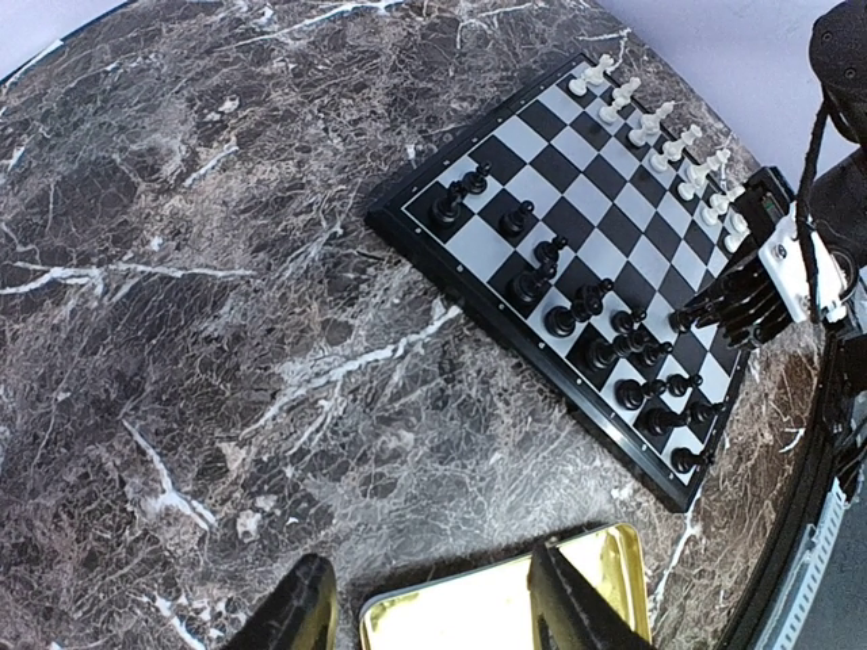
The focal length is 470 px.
Q: how should u move the fingers to reach the gold tray at [474, 610] (side, height, depth)
Reply in plain English.
A: To touch the gold tray at [474, 610], the robot must shift its gripper 1 in to the right, 6 in down and 3 in forward.
Q: Work out where to send the fingers, relative to themselves, to reach the board at [591, 183]. Reply in plain English.
A: The end effector reaches the board at [591, 183] with its fingertips after moving 5 in to the right, 2 in up and 10 in forward.
Q: How far off is the black pawn at [474, 179] from the hand's fingertips? Reply in plain English.
A: Right now, the black pawn at [474, 179] is 9 in from the gripper tips.
Q: Should the end effector go left or right so it's aligned with the small pawn at [672, 149]? Reply in plain English.
A: Relative to the end effector, the small pawn at [672, 149] falls on the right.
